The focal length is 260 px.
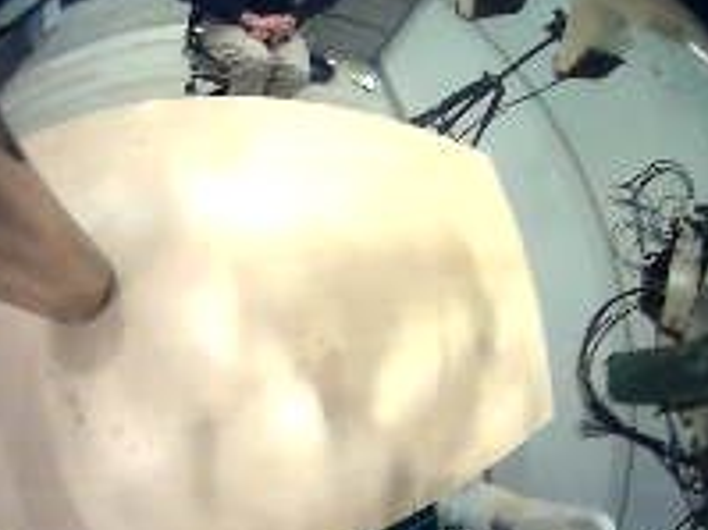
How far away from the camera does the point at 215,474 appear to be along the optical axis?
8.60 inches

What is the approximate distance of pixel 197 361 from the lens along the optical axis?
26.6 centimetres

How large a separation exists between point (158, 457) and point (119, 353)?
131 mm

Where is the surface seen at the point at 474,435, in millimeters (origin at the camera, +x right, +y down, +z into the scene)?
(238, 307, 406)

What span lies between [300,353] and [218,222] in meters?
0.211

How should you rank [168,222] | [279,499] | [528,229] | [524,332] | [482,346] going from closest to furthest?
[279,499], [168,222], [482,346], [524,332], [528,229]

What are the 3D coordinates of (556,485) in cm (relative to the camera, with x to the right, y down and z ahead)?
(93.5, 87.4, 71.4)

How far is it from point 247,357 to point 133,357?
13.9 cm

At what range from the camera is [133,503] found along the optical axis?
0.158 m

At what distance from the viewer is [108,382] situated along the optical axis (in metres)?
0.208

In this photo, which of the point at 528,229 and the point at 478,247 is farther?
the point at 528,229

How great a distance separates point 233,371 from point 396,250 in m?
0.323

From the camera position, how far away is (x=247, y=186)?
38.4cm

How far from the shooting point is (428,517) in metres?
0.340

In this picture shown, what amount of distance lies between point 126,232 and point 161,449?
276mm

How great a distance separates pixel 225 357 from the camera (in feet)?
0.926

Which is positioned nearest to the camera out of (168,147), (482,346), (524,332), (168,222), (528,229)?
(168,222)

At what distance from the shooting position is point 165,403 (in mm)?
230

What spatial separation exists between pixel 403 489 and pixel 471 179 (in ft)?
2.357

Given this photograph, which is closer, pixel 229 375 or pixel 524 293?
pixel 229 375

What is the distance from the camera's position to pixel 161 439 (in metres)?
0.210

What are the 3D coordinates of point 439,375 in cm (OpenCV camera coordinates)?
(14.9, 18.1, 41.5)

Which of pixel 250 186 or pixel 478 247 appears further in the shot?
pixel 478 247
